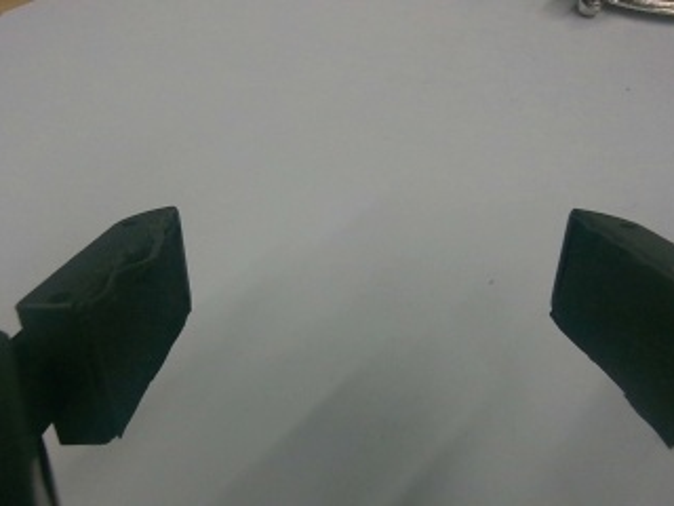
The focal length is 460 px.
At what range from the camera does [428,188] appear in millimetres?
177

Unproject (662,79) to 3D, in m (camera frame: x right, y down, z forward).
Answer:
(0.149, -0.079, 0.206)

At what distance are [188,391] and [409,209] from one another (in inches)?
3.86

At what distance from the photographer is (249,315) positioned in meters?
0.15

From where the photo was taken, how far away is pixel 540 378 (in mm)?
129

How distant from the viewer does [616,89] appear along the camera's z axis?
8.03 inches

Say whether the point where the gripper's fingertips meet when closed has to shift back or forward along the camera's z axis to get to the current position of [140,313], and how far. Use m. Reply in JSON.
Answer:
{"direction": "back", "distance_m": 0.032}

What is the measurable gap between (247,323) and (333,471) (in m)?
0.05

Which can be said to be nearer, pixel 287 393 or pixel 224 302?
pixel 287 393

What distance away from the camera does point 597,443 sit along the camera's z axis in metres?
0.12

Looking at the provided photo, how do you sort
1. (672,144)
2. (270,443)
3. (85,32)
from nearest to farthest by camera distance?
1. (270,443)
2. (672,144)
3. (85,32)

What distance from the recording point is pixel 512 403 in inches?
4.94

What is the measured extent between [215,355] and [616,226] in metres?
0.11

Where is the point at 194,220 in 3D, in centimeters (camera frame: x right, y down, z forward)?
(-5.5, -1.3, 17.7)

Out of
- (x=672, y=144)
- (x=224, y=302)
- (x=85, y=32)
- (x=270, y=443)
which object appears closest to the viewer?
(x=270, y=443)

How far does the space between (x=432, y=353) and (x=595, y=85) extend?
6.16 inches

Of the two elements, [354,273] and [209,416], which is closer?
[209,416]

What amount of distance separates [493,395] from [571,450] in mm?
23

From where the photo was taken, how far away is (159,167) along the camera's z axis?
197 millimetres

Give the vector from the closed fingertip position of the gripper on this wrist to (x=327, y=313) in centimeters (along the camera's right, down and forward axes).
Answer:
(-0.9, 2.4, 4.0)

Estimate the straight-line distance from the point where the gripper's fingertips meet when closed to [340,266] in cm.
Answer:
5.2

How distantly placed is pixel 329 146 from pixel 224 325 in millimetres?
91

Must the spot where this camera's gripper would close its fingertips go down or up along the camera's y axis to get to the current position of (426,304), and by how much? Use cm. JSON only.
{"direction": "down", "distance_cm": 2.1}

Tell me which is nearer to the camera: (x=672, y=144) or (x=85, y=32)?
(x=672, y=144)

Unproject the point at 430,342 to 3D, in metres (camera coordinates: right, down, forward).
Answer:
(0.028, 0.027, 0.139)

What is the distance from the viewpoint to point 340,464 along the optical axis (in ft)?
0.39

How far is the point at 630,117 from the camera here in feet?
0.63
